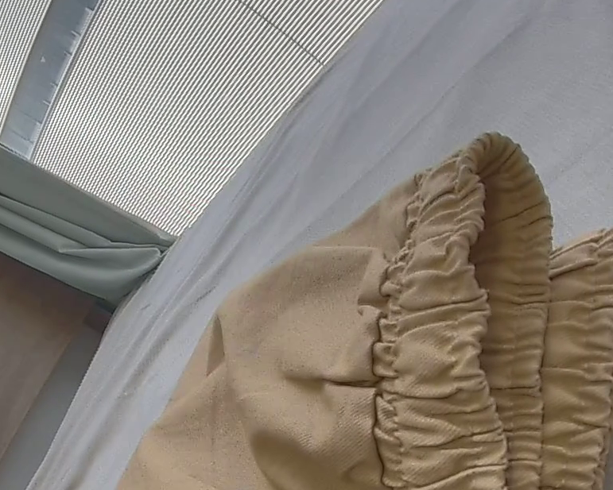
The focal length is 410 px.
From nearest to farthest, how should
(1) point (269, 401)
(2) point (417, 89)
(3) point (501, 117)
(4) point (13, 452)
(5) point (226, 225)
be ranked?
(1) point (269, 401) → (3) point (501, 117) → (2) point (417, 89) → (5) point (226, 225) → (4) point (13, 452)

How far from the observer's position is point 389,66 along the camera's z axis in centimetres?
47.3

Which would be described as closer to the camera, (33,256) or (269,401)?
(269,401)

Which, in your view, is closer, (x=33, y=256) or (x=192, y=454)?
(x=192, y=454)

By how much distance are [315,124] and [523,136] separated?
42.4 centimetres

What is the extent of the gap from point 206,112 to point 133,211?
352 mm

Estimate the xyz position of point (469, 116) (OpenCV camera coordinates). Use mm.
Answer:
(97, -78, 252)

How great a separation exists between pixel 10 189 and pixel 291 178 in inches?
36.78

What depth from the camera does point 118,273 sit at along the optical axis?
3.577 ft

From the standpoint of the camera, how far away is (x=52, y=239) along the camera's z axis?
3.392 feet

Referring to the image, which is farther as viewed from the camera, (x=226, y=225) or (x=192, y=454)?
(x=226, y=225)

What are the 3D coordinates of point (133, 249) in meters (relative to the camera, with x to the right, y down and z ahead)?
(-0.477, -0.001, 1.099)

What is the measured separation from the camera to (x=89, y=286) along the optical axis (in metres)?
1.102

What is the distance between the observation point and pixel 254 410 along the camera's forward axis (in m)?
0.127

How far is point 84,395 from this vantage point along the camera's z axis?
740mm

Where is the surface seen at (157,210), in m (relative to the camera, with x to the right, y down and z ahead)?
(-0.425, -0.115, 1.176)

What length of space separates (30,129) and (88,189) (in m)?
0.255

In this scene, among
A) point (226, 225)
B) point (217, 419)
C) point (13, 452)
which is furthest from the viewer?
point (13, 452)

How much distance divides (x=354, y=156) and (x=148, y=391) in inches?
12.34

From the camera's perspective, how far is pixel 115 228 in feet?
3.635

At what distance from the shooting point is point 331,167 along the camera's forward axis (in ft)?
1.330

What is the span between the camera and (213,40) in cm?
100.2

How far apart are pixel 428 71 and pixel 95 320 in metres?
1.174
